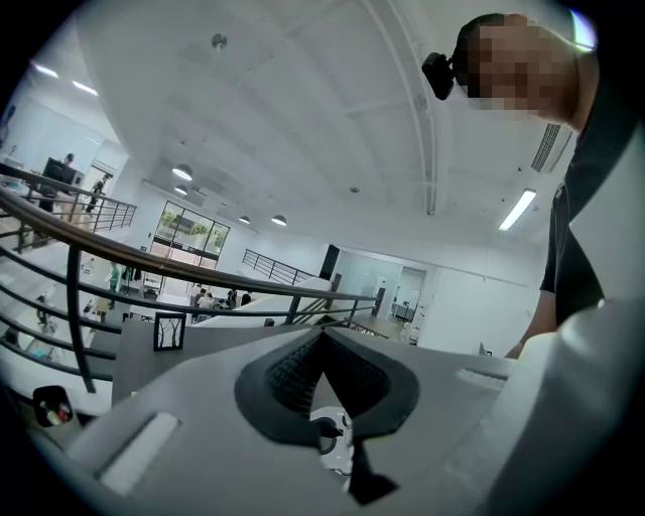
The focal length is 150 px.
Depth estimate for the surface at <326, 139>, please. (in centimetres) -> Depth: 251.1 centimetres.
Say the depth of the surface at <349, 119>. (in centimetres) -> About 194.2 centimetres from the camera.
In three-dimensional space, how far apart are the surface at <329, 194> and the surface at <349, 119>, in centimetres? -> About 256.4 centimetres apart.
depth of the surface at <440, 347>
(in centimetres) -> Its depth is about 256.8 centimetres.
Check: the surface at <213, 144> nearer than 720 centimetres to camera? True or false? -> True
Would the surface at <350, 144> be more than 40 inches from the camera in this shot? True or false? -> True
